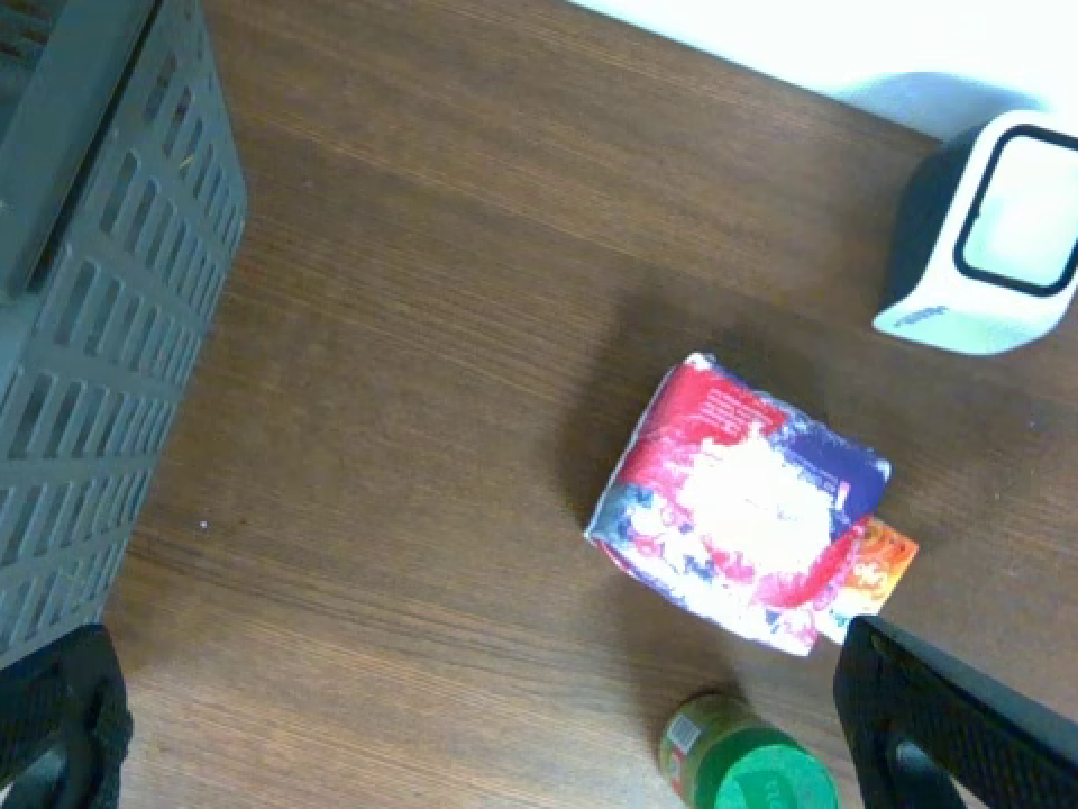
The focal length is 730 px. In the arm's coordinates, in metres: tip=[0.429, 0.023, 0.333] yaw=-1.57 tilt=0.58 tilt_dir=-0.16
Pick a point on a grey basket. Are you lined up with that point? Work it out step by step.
Grey basket: pixel (5, 176)
Where the gripper would land: (425, 527)
Offset right in the picture ≈ -0.105 m
Offset up in the picture ≈ 0.094 m
Picture right, in the arm's axes = (cos(yaw), sin(yaw)) = (cos(-1.57), sin(-1.57)) = (0.001, -1.000)
Picture up, in the arm's axes = (-sin(yaw), cos(yaw)) = (1.000, 0.001)
Move = offset right · picture right + offset up · picture up = -0.105 · (0.001, -1.000) + 0.094 · (1.000, 0.001) = (0.094, 0.105) m
Goal = tip + move = (0.429, 0.023) + (0.094, 0.105) = (0.523, 0.128) m
Distance to move = √(0.094² + 0.105²) = 0.141 m
Lined up (within 0.02 m)? 0.141 ≥ 0.02, so no
